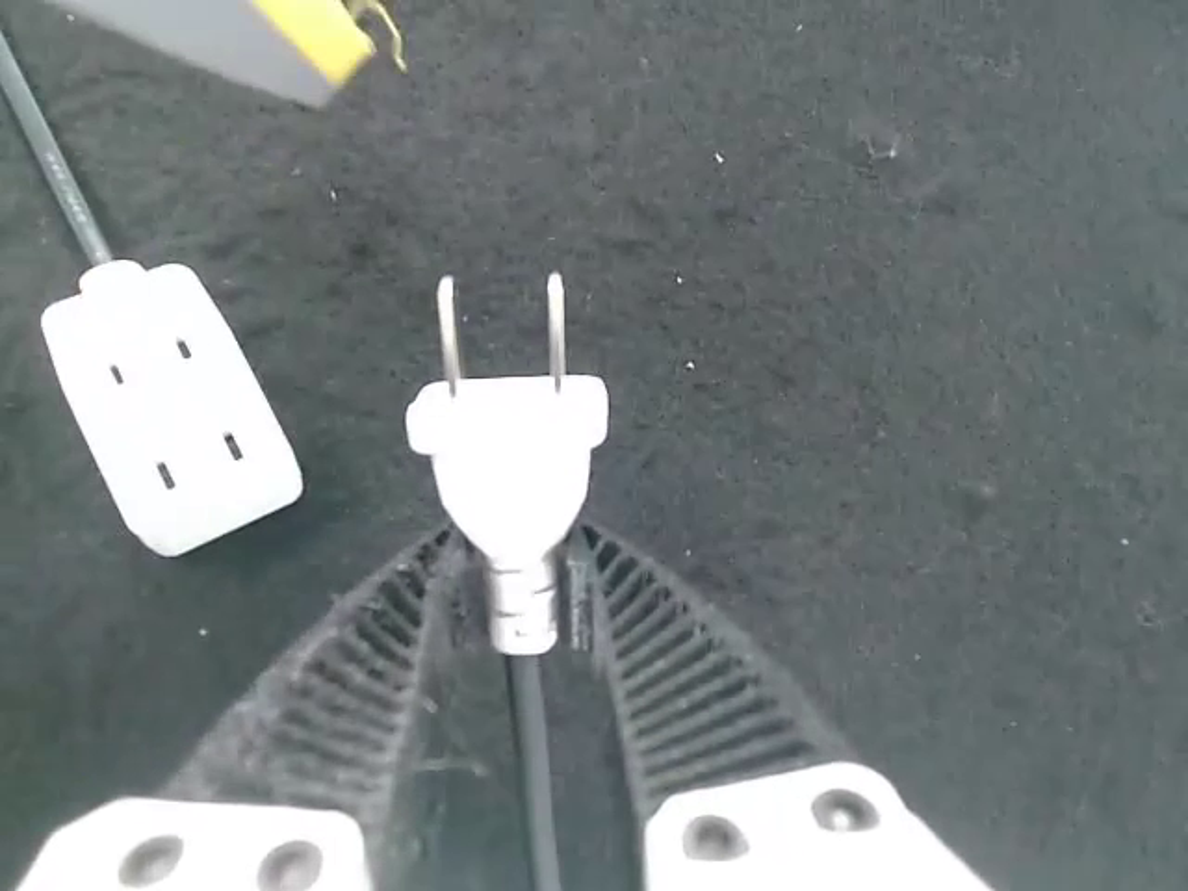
(1) Identify the one closer to the camera: the white outlet socket block or the white two-prong plug.
Solution: the white two-prong plug
(2) How long is the white outlet socket block at its longest point (cm)?
Solution: roughly 5.6 centimetres
